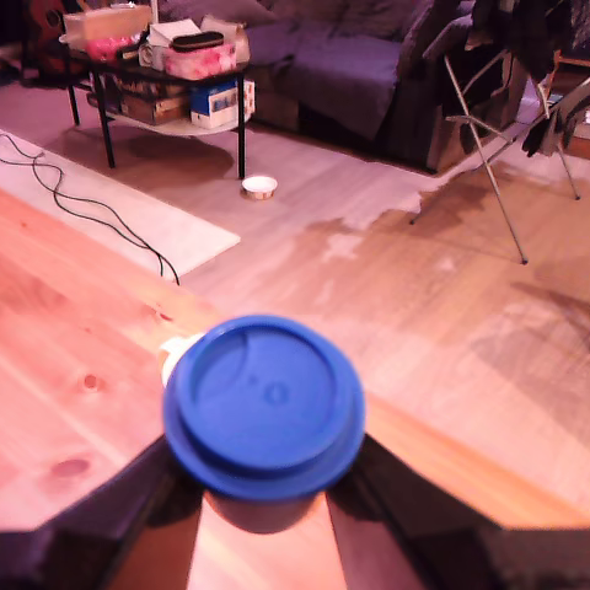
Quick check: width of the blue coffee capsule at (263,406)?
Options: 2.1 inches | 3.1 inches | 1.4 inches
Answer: 1.4 inches
